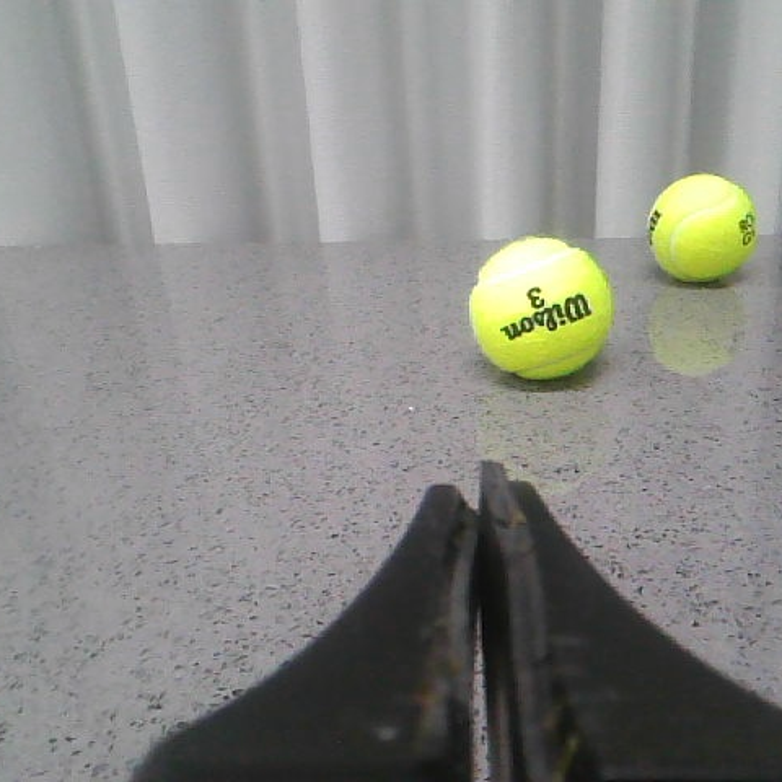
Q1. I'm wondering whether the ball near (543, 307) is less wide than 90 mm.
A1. Yep.

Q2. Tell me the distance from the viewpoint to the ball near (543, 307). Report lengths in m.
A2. 0.374

